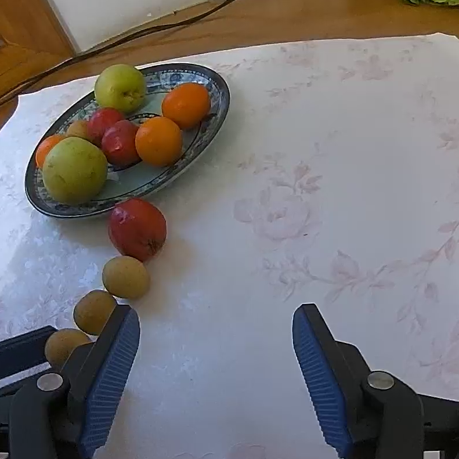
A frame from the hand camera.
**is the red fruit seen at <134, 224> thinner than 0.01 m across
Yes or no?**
No

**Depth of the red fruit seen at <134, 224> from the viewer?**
Around 0.184 m

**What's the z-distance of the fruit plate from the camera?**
Around 0.237 m

